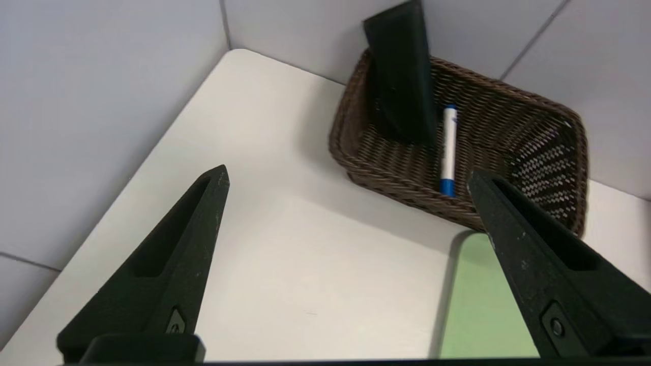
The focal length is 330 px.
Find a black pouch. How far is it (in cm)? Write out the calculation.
Position in the image: (402, 76)
Endpoints: (376, 79), (430, 71)
Apparent span = √((430 − 376)² + (79 − 71)²) = 55 px
Real span ≈ 6.5 cm
Depth = focal length × real span / apparent span = 330 × 6.5 / 55 = 39.0 cm
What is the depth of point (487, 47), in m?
0.40
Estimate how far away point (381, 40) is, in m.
0.39
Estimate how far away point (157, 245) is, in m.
0.08
